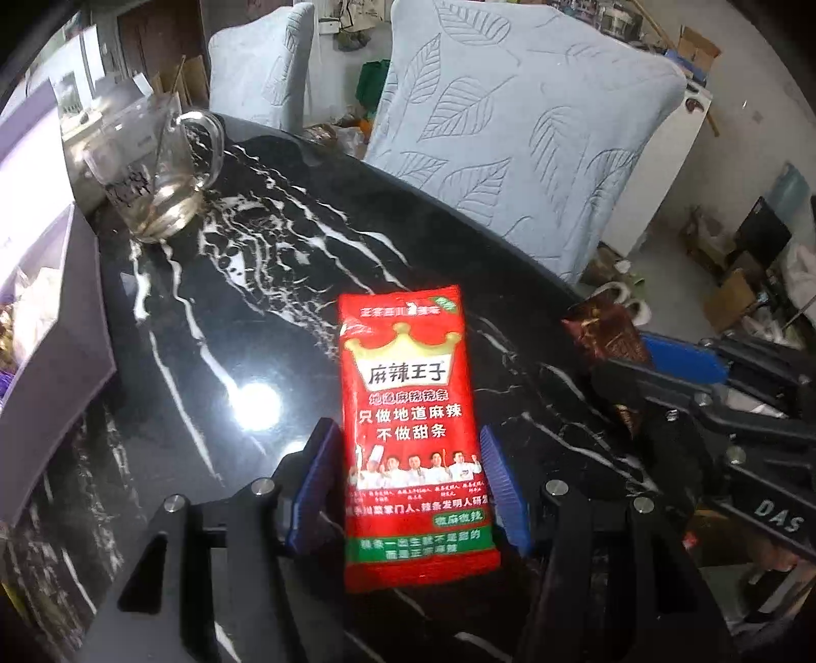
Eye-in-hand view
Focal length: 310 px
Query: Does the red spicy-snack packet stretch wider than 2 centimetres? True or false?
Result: True
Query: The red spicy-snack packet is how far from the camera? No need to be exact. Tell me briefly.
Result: Looks like 10 centimetres.
